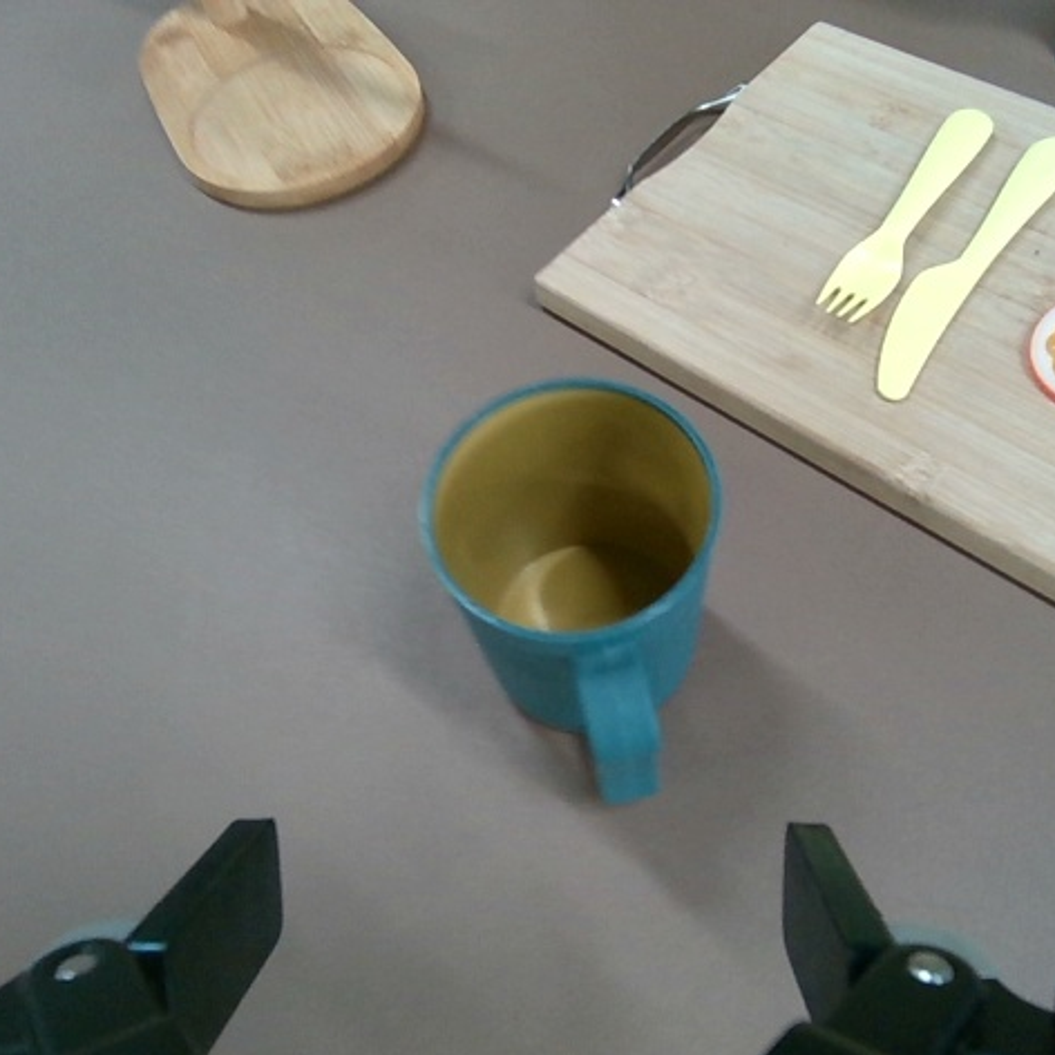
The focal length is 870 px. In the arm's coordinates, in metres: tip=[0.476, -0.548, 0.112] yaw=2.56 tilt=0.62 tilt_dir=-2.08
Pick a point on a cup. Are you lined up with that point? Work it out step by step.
Cup: at (573, 537)
Going straight down, the gripper lands at: (579, 940)
Gap right in the picture ≈ 0.000 m
Gap up in the picture ≈ 0.138 m
Picture right, in the arm's axes = (cos(yaw), sin(yaw)) = (cos(2.56), sin(2.56)) = (-0.836, 0.549)
Picture up, in the arm's axes = (-sin(yaw), cos(yaw)) = (-0.549, -0.836)
Move = gap right × picture right + gap up × picture up = 0.000 × (-0.836, 0.549) + 0.138 × (-0.549, -0.836) = (-0.076, -0.115) m
New position = tip + move = (0.476, -0.548) + (-0.076, -0.115) = (0.400, -0.663) m
Length of the move = √((-0.076)² + (-0.115)²) = 0.138 m
Lined up (within 0.02 m)? 0.138 ≥ 0.02, so no
